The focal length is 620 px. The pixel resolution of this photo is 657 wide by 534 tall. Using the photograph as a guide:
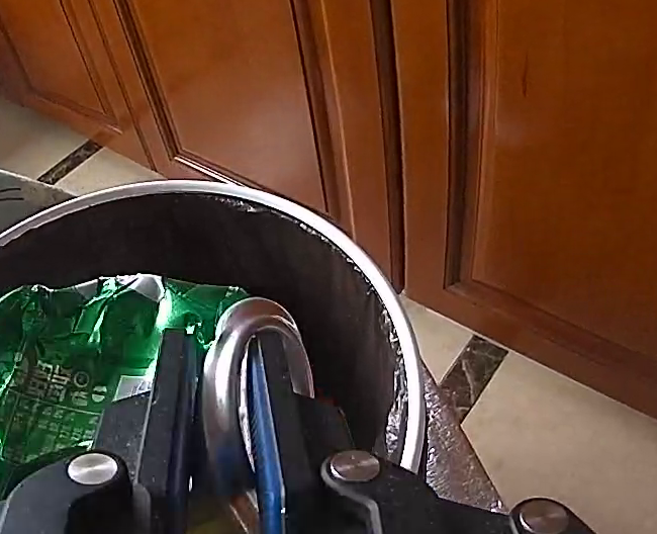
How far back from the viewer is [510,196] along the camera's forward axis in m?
0.566

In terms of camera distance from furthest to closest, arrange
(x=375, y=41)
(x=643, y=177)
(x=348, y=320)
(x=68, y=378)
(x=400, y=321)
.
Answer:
(x=375, y=41), (x=643, y=177), (x=348, y=320), (x=400, y=321), (x=68, y=378)

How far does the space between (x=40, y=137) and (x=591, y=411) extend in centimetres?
110.2

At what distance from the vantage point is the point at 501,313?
691 millimetres

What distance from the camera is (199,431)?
0.095 m

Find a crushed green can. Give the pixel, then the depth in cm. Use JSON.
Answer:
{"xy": [39, 383], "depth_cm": 11.7}

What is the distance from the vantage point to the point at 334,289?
0.245 m

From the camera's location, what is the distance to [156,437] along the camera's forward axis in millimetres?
82

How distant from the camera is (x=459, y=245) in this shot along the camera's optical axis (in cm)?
66.1

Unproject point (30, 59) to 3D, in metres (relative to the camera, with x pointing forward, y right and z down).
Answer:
(1.007, -0.542, -0.378)

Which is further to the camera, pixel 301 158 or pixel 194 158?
pixel 194 158

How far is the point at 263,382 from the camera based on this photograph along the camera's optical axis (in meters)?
0.096

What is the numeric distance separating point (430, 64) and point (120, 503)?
1.628ft

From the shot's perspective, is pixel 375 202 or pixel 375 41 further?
pixel 375 202

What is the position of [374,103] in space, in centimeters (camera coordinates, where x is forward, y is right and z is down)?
(57.7, 4.6, -15.3)

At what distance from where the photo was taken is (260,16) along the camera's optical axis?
0.584 m

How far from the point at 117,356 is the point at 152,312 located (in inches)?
0.47

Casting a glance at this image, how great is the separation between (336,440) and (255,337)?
0.027 metres
